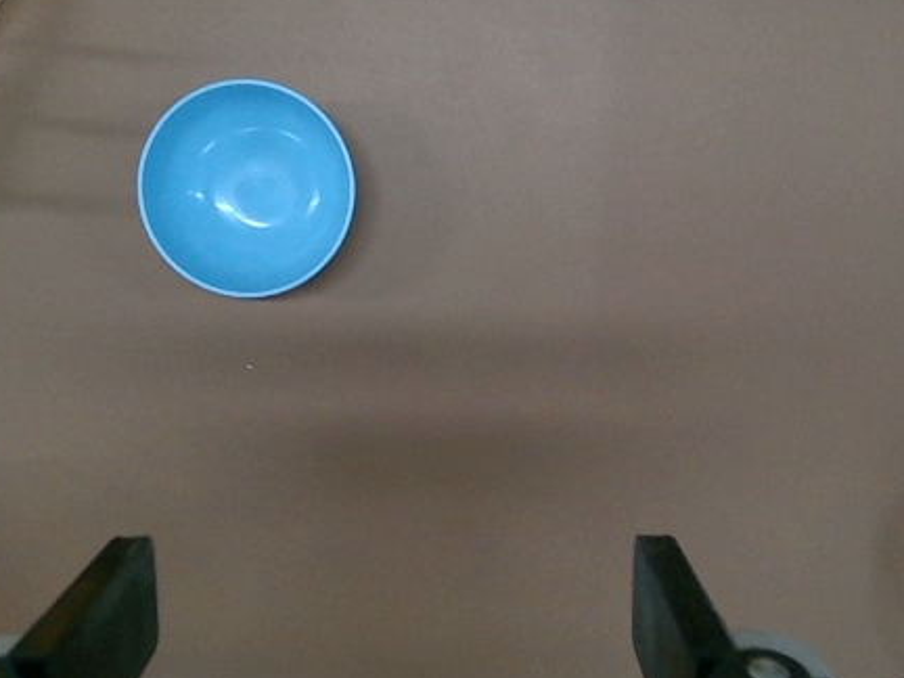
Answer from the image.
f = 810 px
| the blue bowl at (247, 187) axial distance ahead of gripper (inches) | 15.1 |
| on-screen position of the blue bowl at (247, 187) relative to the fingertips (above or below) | above |
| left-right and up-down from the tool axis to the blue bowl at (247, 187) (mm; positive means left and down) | (+124, -69) |
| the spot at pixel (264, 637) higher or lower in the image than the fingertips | lower |
